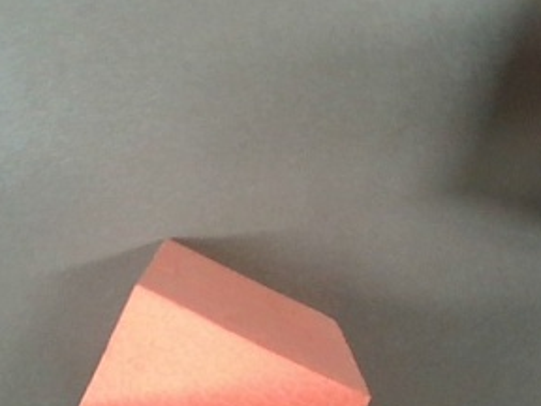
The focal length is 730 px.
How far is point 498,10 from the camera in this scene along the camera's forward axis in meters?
0.214

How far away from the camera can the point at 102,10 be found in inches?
8.26

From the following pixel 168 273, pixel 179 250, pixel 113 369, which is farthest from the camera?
pixel 179 250

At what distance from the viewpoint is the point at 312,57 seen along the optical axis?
0.702 ft

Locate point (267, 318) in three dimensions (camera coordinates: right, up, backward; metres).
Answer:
(-0.001, -0.030, -0.188)

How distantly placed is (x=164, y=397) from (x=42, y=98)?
0.100 m

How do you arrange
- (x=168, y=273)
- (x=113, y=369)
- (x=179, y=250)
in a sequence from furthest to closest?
(x=179, y=250), (x=168, y=273), (x=113, y=369)

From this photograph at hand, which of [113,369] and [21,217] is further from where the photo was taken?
[21,217]

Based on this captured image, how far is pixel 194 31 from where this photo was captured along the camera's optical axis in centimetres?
21.2

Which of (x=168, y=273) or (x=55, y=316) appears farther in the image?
(x=55, y=316)

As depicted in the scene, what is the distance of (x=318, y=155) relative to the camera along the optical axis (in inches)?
8.59

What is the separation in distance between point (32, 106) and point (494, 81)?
13.3cm

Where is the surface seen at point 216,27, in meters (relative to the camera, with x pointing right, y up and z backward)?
(-0.016, 0.049, -0.212)

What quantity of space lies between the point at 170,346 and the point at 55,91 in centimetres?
9.2

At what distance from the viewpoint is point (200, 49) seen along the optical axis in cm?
21.2

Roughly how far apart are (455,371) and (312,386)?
0.270 ft

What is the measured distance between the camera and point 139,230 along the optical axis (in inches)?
8.64

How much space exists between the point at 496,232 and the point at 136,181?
0.356 ft

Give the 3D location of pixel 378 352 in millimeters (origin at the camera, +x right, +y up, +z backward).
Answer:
(34, -47, -228)

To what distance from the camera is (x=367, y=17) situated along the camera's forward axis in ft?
0.699

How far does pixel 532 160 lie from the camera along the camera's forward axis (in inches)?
8.69

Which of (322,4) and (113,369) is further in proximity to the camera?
(322,4)
